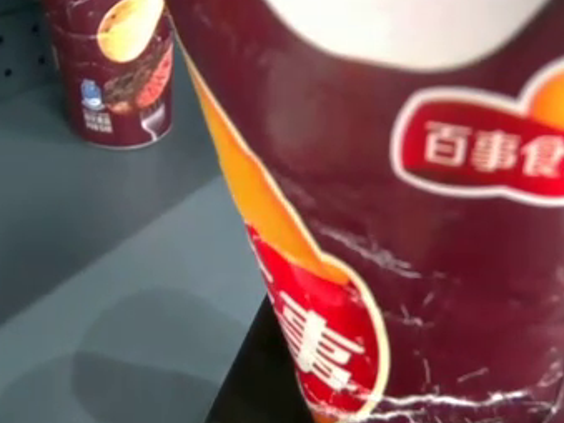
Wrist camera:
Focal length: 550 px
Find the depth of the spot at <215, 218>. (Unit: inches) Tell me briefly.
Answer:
Depth: 14.0 inches.
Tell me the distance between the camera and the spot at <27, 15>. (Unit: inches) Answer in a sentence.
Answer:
I'd estimate 15.3 inches.
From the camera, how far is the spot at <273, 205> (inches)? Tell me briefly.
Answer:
About 1.9 inches from the camera.
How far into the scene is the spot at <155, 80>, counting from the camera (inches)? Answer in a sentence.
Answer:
It's about 14.5 inches away.
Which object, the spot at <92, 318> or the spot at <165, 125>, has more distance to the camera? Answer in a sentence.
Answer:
The more distant is the spot at <165, 125>.
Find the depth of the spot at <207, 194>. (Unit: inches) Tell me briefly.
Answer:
About 14.6 inches.
